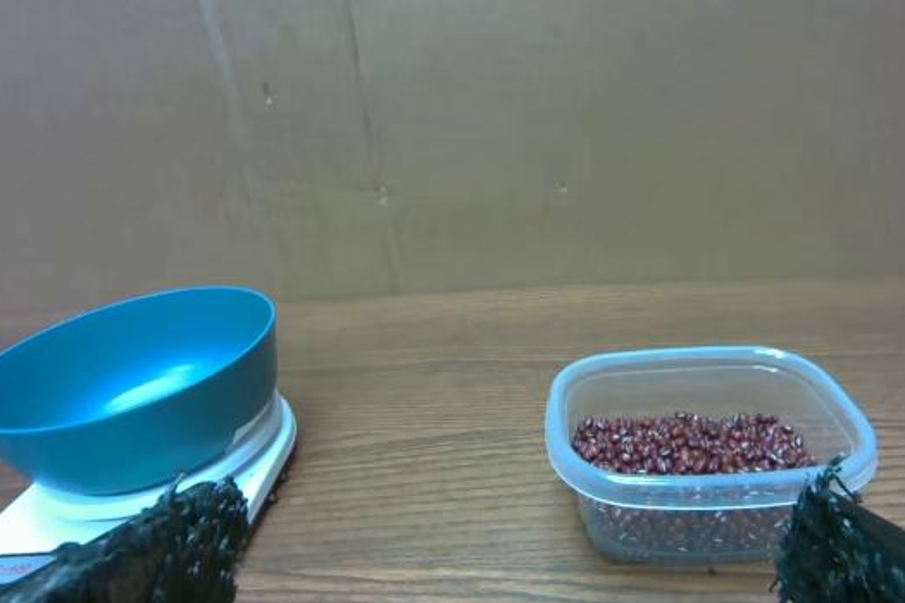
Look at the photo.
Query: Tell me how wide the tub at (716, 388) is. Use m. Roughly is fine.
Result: Best guess: 0.15 metres.
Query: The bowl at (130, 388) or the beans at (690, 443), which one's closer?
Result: The beans is closer.
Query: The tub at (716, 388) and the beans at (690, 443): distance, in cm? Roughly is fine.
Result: Roughly 5 centimetres.
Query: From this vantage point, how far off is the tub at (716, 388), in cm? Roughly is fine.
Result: I'd estimate 35 centimetres.
